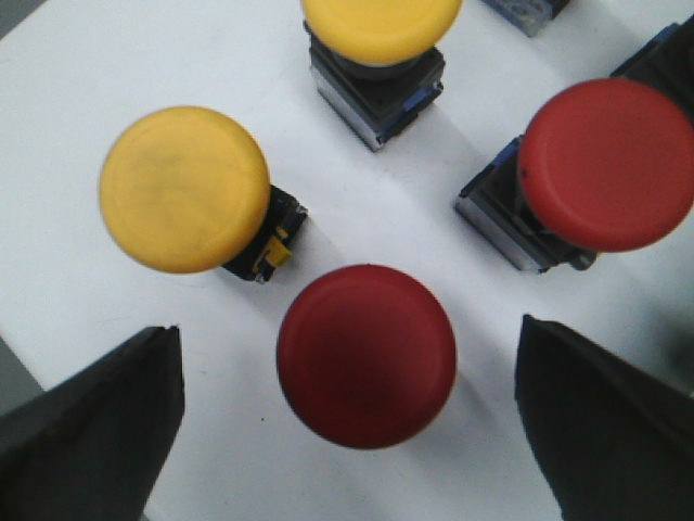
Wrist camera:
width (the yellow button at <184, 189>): 3.7 cm
